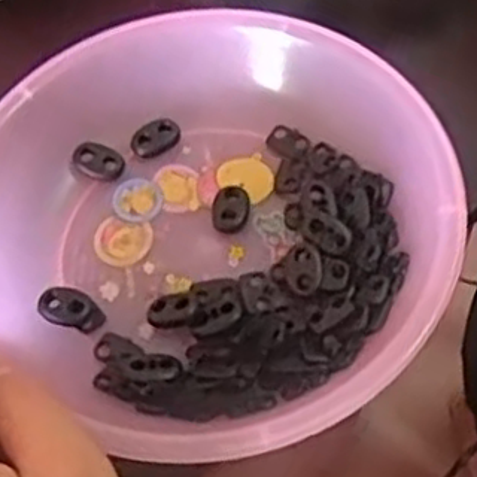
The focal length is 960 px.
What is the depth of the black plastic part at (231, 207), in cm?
39.5
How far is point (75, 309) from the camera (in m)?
0.372
